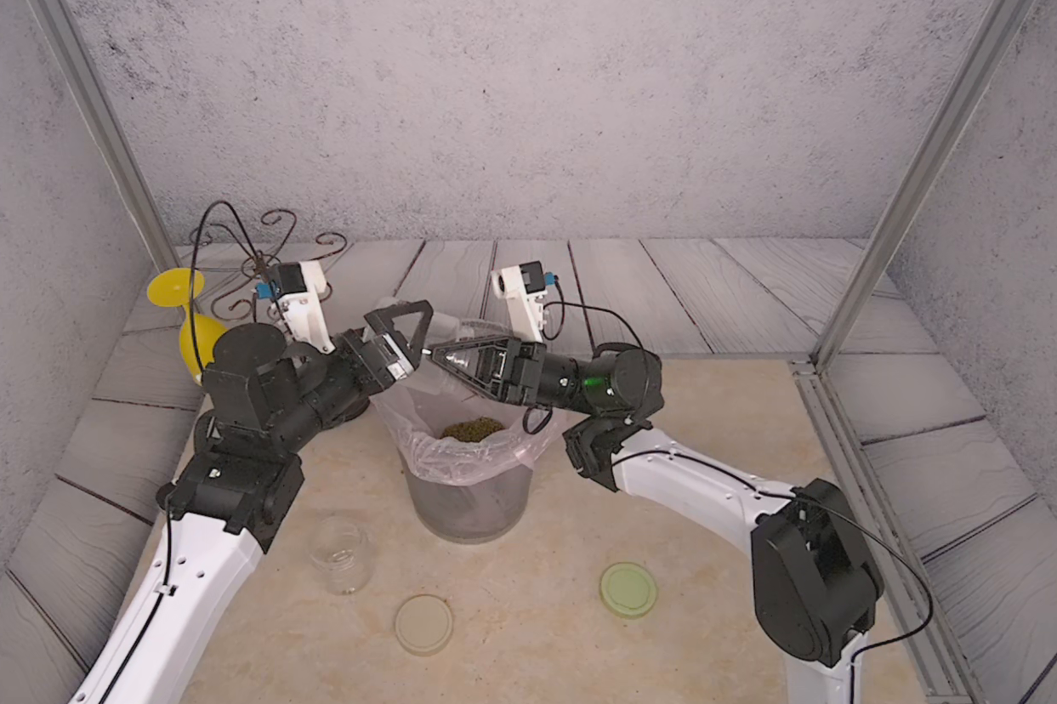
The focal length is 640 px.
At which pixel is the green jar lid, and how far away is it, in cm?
(626, 587), 92.6 cm
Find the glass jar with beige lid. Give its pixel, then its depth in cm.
(343, 563), 86.7 cm
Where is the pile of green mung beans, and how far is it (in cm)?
(482, 427), 102.8 cm
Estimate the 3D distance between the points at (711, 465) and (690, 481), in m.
0.03
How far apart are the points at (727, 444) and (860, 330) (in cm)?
34.0
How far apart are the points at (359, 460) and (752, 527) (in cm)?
71.3
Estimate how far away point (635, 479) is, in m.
0.65
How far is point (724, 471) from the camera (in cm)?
59.5
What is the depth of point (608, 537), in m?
0.99
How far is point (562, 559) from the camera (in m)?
0.97
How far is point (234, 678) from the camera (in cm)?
85.8
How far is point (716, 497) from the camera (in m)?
0.57
